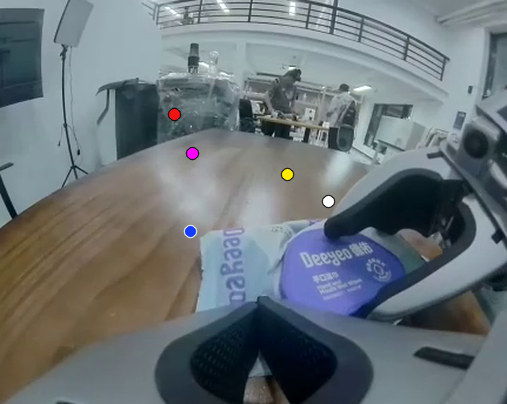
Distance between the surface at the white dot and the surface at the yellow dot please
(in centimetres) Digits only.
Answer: 11.4
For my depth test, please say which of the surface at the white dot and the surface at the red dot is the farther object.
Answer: surface at the red dot
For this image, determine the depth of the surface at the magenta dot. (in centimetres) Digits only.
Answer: 40.6
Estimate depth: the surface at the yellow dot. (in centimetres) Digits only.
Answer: 36.6
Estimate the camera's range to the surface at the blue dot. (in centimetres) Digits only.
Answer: 17.8
